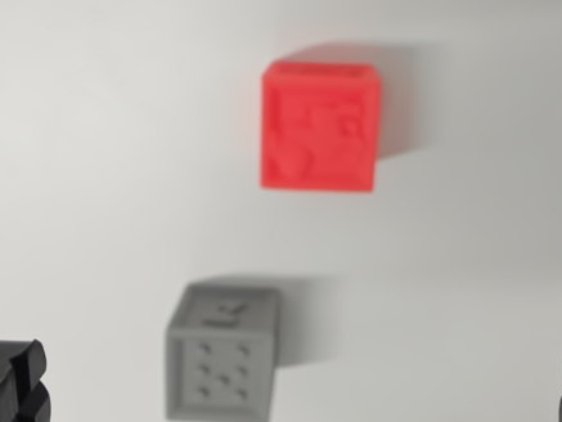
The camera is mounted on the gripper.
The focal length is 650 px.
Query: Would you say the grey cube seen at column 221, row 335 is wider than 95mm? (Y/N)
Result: N
